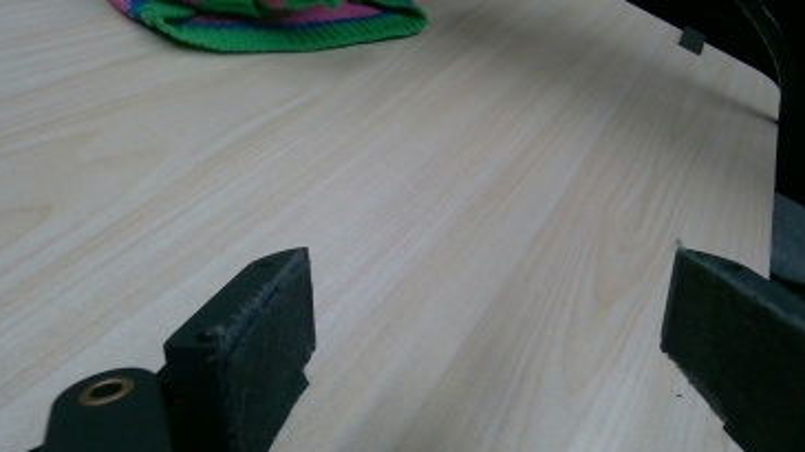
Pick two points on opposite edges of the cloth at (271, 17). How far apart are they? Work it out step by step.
True size ≈ 15.2 cm
Opposite edges: (131, 17), (424, 17)
Size in the image = 424 − 131 = 293 px
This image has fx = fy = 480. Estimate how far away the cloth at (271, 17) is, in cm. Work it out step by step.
Distance = focal length × true size / size in the image = 480 × 15.2 / 293 = 24.9 cm
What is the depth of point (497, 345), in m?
0.164
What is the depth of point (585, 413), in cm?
15.7
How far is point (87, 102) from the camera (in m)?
0.180
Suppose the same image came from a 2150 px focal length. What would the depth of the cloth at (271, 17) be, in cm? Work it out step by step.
Distance = focal length × true size / size in the image = 2150 × 15.2 / 293 = 111.5 cm
